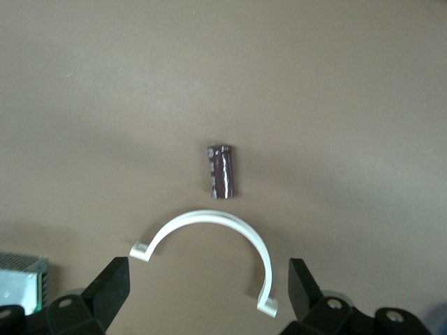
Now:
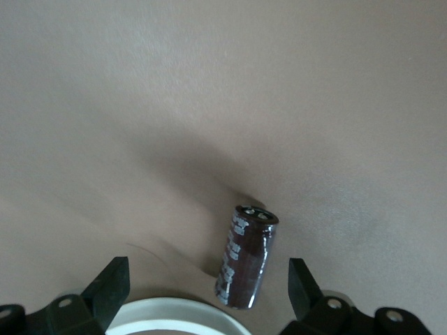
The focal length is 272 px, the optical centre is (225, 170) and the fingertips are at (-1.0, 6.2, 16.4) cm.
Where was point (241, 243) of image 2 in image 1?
[213, 161]
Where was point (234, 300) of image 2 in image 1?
[219, 194]
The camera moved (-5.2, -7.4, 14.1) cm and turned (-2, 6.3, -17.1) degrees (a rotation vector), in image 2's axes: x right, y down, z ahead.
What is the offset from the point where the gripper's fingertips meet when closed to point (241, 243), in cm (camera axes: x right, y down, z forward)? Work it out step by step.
In image 1: (213, 161)
Lens distortion: small
With the camera's turn undone = (213, 161) rotated by (2, -6.3, 17.1) degrees = (188, 144)
Disparity in y = 144 - 243 = -99 px
Pixels from centre = 144 - 170 = -26 px
Depth = (focal length * move down - pixels from centre * move ahead) / disparity = (272 * (-7.4) - (-26) * 14.1) / (-99) = (-2012.8 - (-366.6)) / (-99) = -1646.2 / (-99) = 16.6 cm
Right of the camera = (x - centre x) * depth / focal length = (241 - 225) * 16.6 / 272 = 1.0 cm
Down from the camera = (y - centre y) * depth / focal length = (243 - 170) * 16.6 / 272 = 4.5 cm
From the fingertips = (right, down, depth) - fingertips = (1.0, 4.5, 16.6) - (-1.0, 6.2, 16.4) = (2.0, -1.7, 0.2) cm
Between the fingers? maybe
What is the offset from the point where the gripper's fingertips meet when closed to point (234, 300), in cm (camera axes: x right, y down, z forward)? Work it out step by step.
In image 1: (219, 194)
Lens distortion: small
With the camera's turn undone = (219, 194) rotated by (2, -6.3, 17.1) degrees = (184, 177)
Disparity in y = 177 - 300 = -123 px
Pixels from centre = 177 - 170 = 7 px
Depth = (focal length * move down - pixels from centre * move ahead) / disparity = (272 * (-7.4) - 7 * 14.1) / (-123) = (-2012.8 - 98.7) / (-123) = -2111.5 / (-123) = 17.2 cm
Right of the camera = (x - centre x) * depth / focal length = (234 - 225) * 17.2 / 272 = 0.6 cm
Down from the camera = (y - centre y) * depth / focal length = (300 - 170) * 17.2 / 272 = 8.2 cm
From the fingertips = (right, down, depth) - fingertips = (0.6, 8.2, 17.2) - (-1.0, 6.2, 16.4) = (1.6, 2.0, 0.8) cm
Between the fingers? no
